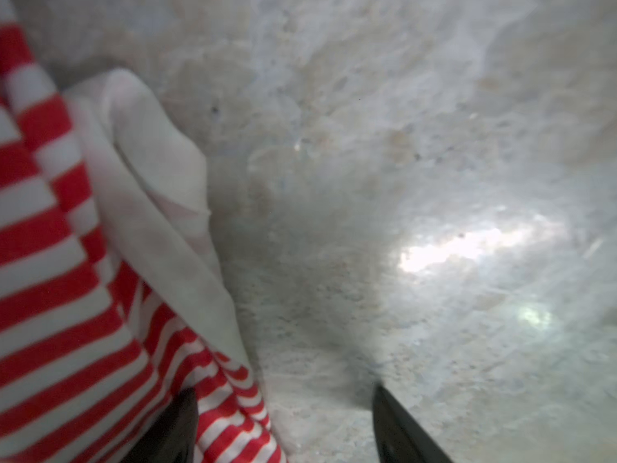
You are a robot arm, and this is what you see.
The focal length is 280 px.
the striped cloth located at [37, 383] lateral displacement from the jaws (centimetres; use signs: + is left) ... +5
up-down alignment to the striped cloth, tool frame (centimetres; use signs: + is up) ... +4
